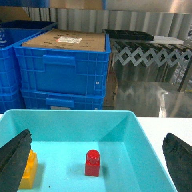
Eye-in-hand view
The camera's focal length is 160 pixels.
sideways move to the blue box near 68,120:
Left: 48mm
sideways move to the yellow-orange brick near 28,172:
Left: 114mm
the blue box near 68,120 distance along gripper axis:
251mm
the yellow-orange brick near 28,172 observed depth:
309mm
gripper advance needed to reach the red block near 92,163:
149mm
